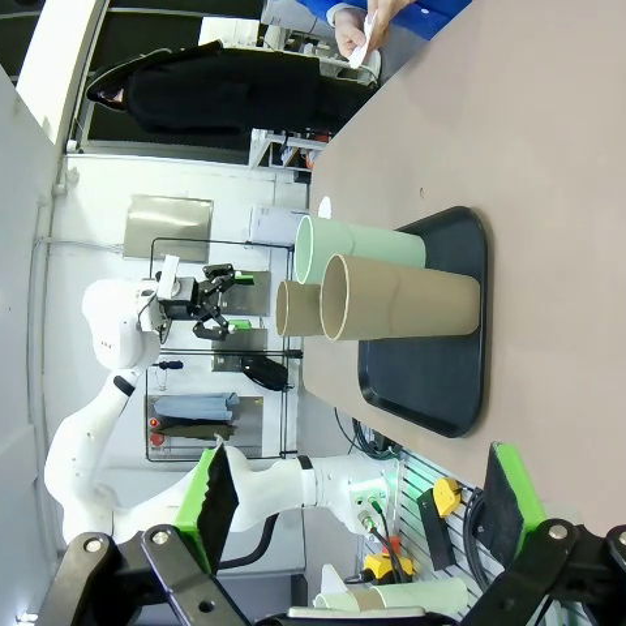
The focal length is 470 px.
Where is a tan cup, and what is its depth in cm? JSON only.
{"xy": [371, 299], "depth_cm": 43.1}
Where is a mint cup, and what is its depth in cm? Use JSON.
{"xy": [322, 240], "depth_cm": 54.5}
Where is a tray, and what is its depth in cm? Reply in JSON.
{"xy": [429, 381], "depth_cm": 59.3}
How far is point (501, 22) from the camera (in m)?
0.446
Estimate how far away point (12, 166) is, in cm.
263.6
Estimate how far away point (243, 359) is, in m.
4.129
